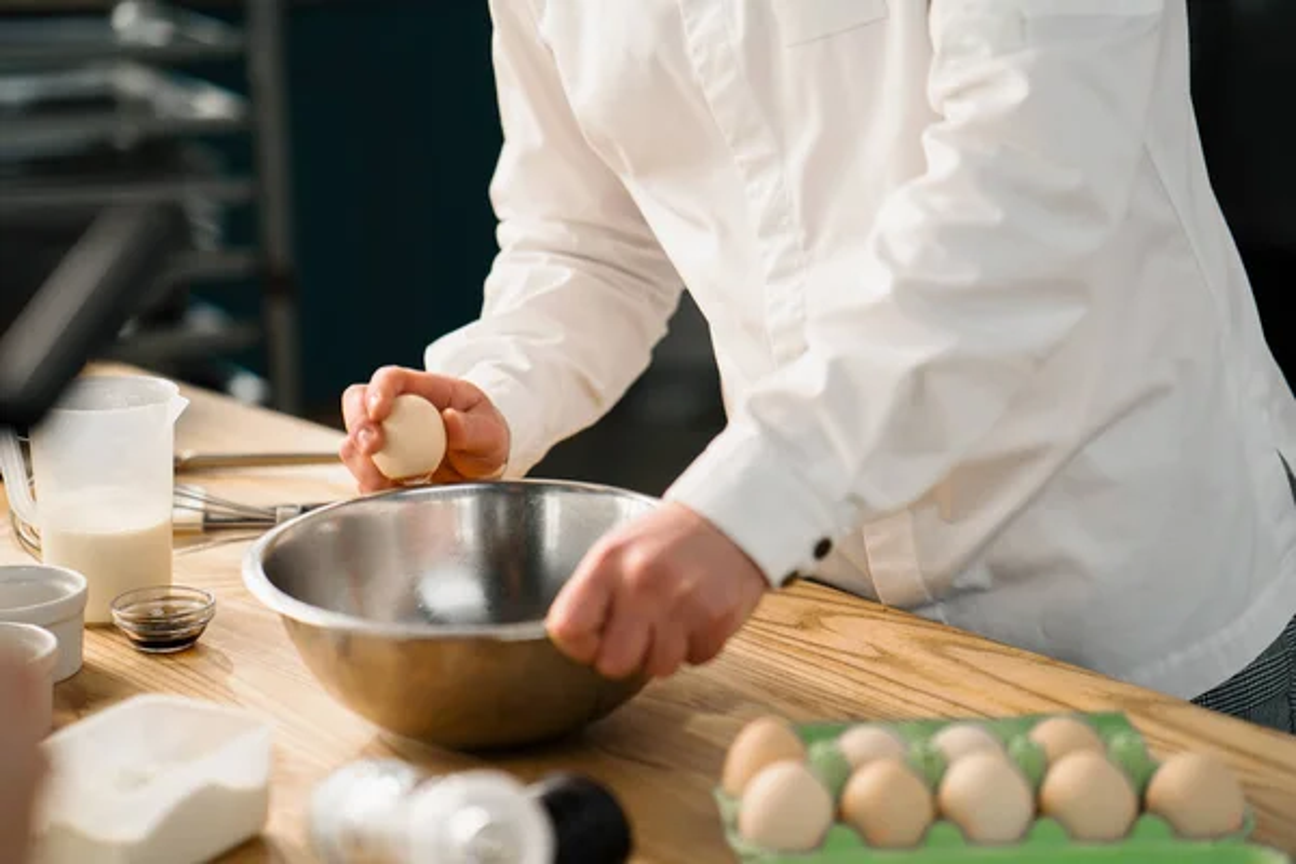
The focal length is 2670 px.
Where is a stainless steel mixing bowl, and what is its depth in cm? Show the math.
Pixel: (443, 605)
Edge pixels: (245, 579), (642, 683)
Size in pixels = √((642 - 245)² + (683 - 579)²) = 410 px
True size ≈ 24.7 cm
Depth = focal length · true size / size in pixels = 2670 · 24.7 / 410 = 160.9 cm
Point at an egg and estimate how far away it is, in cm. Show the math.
Pixel: (1197, 798)
Edge pixels: (1152, 776), (1245, 819)
Size in pixels = √((1245 - 1152)² + (819 - 776)²) = 102 px
True size ≈ 5.1 cm
Depth = focal length · true size / size in pixels = 2670 · 5.1 / 102 = 133.5 cm
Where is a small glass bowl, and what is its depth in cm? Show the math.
Pixel: (163, 616)
Edge pixels: (113, 621), (214, 614)
Size in pixels = √((214 - 113)² + (621 - 614)²) = 101 px
True size ≈ 6.3 cm
Depth = focal length · true size / size in pixels = 2670 · 6.3 / 101 = 166.5 cm
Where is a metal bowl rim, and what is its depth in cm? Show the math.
Pixel: (402, 629)
Edge pixels: (255, 595), (657, 504)
Size in pixels = √((657 - 255)² + (595 - 504)²) = 412 px
True size ≈ 22.9 cm
Depth = focal length · true size / size in pixels = 2670 · 22.9 / 412 = 148.4 cm
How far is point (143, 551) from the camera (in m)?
1.723
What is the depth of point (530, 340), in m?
1.947
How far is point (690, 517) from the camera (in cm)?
144.6
